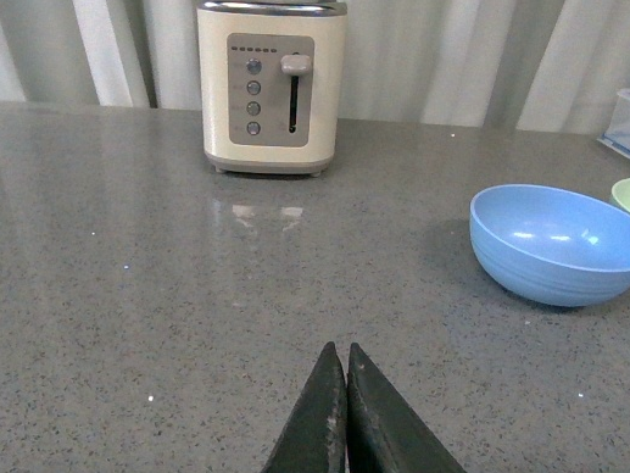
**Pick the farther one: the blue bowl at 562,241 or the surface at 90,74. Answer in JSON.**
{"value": "surface at 90,74"}

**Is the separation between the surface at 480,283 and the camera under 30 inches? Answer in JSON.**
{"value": true}

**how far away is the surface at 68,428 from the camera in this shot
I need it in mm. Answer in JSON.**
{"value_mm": 249}

